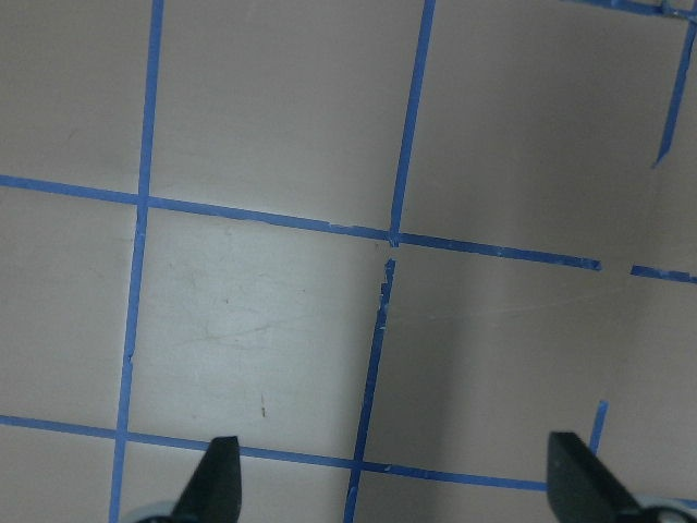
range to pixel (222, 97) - 0.46 m.
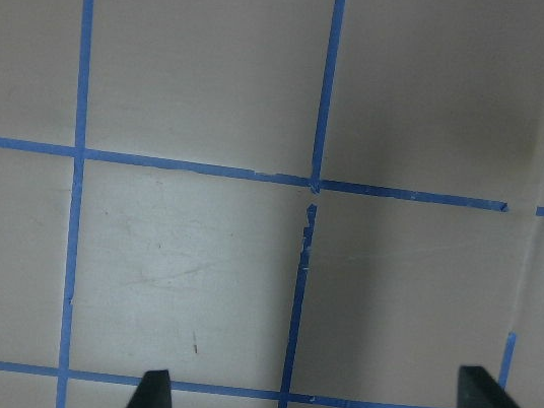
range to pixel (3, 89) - 0.46 m.
